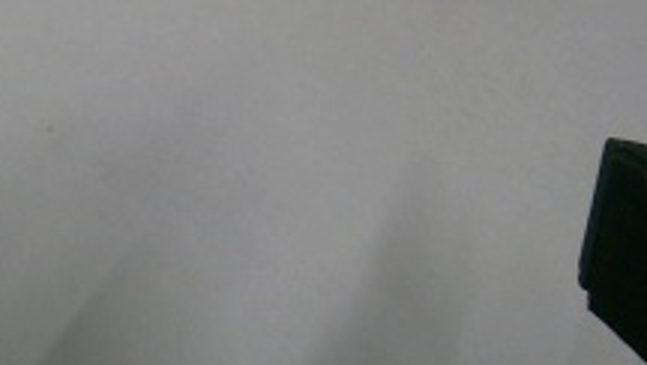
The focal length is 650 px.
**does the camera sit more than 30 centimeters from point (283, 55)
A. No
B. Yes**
A

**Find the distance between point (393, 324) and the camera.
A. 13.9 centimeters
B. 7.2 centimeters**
A

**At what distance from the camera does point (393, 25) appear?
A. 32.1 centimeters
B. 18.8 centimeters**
B

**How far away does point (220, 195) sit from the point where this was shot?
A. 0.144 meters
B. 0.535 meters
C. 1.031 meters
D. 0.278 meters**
A

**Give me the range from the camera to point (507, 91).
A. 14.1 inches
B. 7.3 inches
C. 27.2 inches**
B

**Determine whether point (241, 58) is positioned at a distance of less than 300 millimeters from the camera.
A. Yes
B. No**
A

